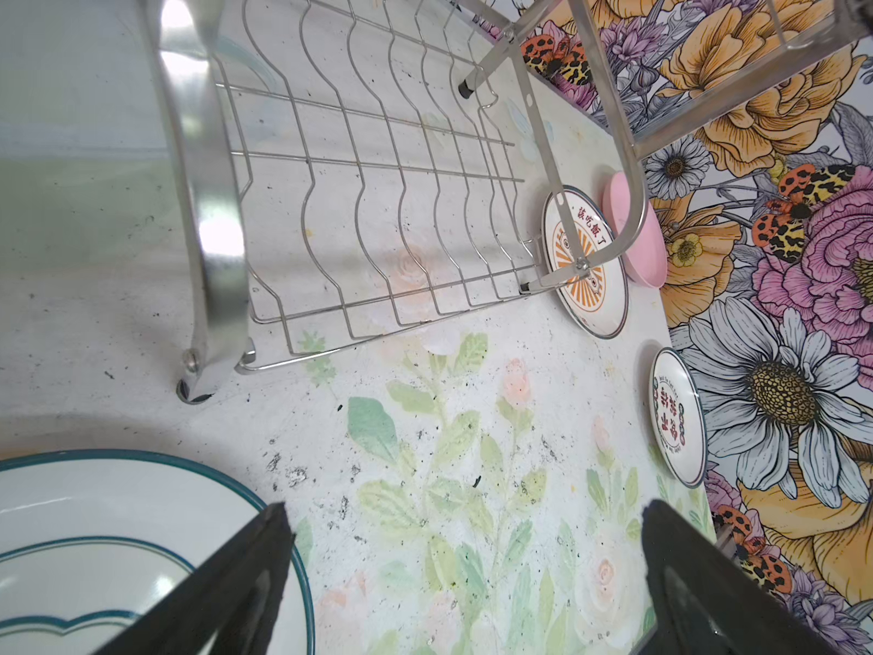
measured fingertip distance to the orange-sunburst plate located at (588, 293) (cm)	44.9
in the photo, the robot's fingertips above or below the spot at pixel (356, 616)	above
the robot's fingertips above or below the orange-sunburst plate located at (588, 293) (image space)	below
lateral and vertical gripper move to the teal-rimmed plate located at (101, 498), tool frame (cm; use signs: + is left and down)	(16.5, 5.6)
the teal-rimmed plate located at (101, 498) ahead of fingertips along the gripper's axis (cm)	5.5
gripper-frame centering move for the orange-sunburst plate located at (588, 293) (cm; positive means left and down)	(-16.9, 11.3)
